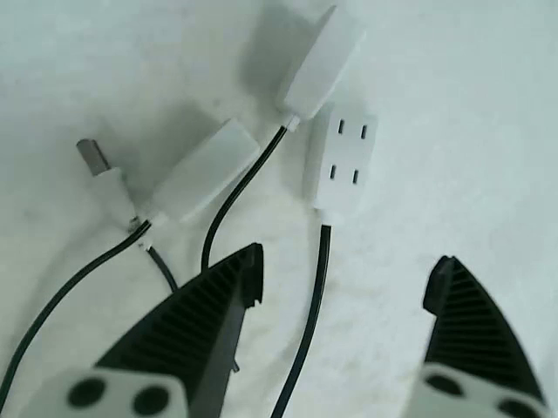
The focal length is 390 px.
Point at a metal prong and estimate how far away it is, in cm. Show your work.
Position in the image: (91, 158)
Edges: (83, 140), (102, 173)
Size in the image = √((102 − 83)² + (173 − 140)²) = 38 px
True size ≈ 1.8 cm
Distance from the camera = focal length × true size / size in the image = 390 × 1.8 / 38 = 18.5 cm
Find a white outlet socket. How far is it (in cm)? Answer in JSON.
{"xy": [342, 157], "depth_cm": 21.5}
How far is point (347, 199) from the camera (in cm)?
21.7
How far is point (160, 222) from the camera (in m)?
0.202
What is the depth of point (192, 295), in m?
0.106
